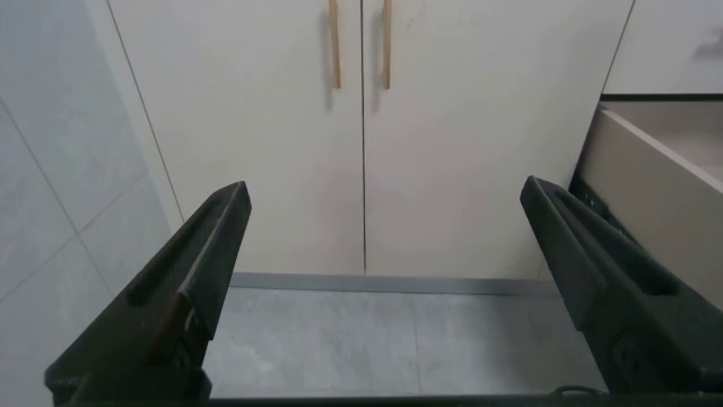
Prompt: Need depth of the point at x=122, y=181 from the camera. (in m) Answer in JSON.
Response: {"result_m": 0.640}

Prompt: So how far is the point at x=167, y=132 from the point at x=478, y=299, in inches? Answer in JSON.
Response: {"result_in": 31.2}

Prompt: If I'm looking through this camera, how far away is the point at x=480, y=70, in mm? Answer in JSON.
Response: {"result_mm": 594}

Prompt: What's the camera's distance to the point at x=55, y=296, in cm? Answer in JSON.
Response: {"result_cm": 51.4}

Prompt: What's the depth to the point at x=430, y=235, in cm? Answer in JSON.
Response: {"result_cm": 80.2}

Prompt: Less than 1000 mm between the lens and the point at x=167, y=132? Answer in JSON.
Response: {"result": true}

